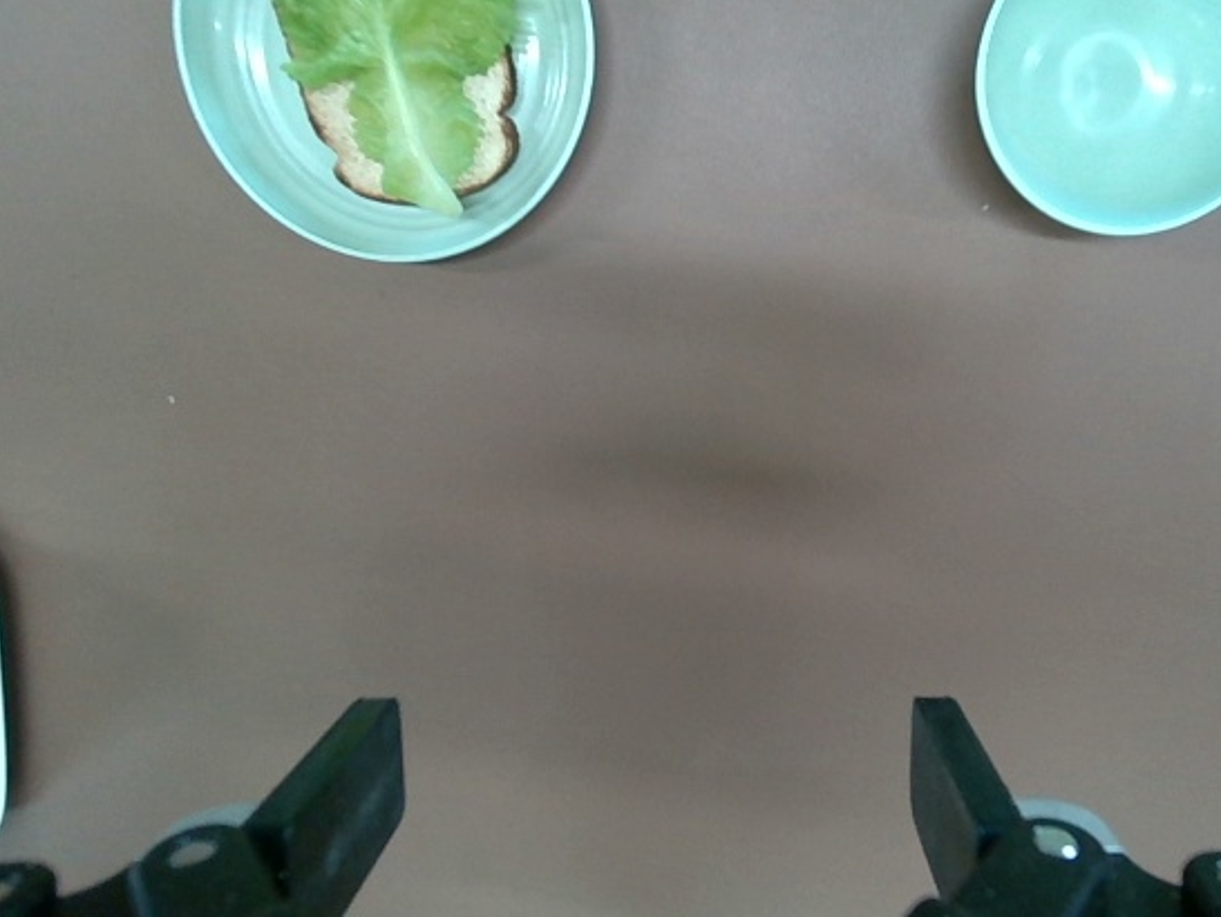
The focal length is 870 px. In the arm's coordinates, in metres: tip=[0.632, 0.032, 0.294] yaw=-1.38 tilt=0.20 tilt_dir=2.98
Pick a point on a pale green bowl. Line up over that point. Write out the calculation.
Pale green bowl: at (1141, 68)
Going straight down, the gripper lands at: (732, 352)
Gap right in the image ≈ 0.189 m
Gap up in the image ≈ 0.135 m
Image right, in the arm's axes = (cos(yaw), sin(yaw)) = (cos(-1.38), sin(-1.38)) = (0.190, -0.982)
Image up, in the arm's axes = (-sin(yaw), cos(yaw)) = (0.982, 0.190)
Move = gap right × image right + gap up × image up = 0.189 × (0.190, -0.982) + 0.135 × (0.982, 0.190) = (0.168, -0.160) m
New position = tip + move = (0.632, 0.032) + (0.168, -0.160) = (0.800, -0.128) m
Length of the move = √(0.168² + (-0.160)²) = 0.232 m
Already lined up (within 0.02 m)? 0.232 ≥ 0.02, so no
